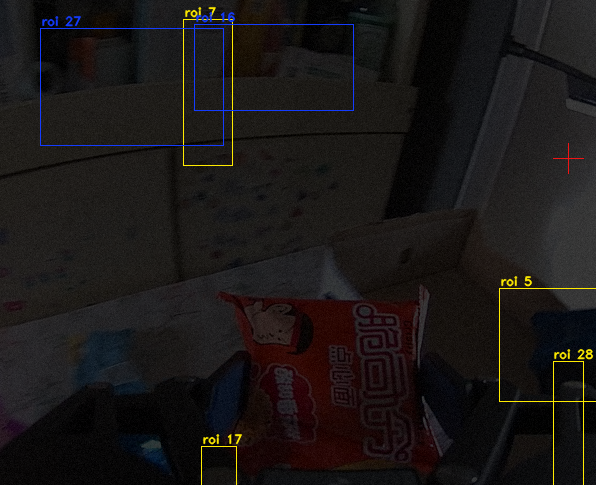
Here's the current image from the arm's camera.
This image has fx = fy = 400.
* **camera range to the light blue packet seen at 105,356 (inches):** 11.8
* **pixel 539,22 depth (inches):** 12.5
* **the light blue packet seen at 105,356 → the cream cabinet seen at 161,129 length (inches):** 7.8
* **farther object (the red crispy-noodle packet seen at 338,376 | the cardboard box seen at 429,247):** cardboard box
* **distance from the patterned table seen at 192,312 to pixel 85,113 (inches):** 8.4
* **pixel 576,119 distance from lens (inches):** 16.7
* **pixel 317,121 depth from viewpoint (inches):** 15.6
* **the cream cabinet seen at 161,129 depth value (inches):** 13.0
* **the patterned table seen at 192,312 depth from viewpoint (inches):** 15.1
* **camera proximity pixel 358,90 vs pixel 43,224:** pixel 43,224
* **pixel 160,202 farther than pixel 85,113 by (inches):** 3.1
